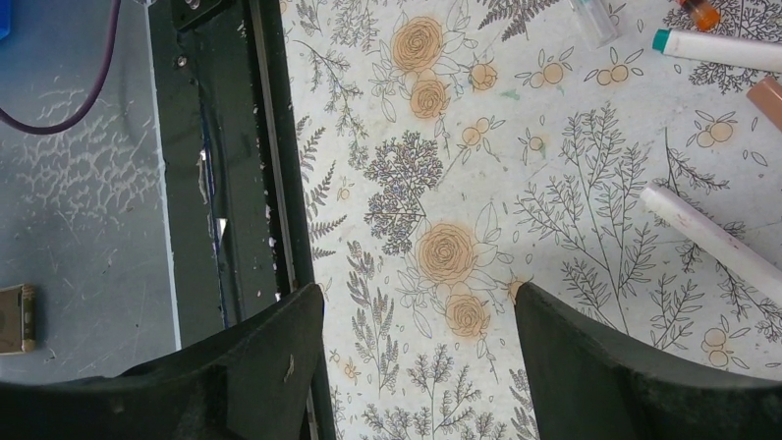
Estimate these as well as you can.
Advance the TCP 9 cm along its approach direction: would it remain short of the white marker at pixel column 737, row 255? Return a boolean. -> false
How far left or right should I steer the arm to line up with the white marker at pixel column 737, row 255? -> Roughly 0.155 m right for the white marker at pixel column 737, row 255.
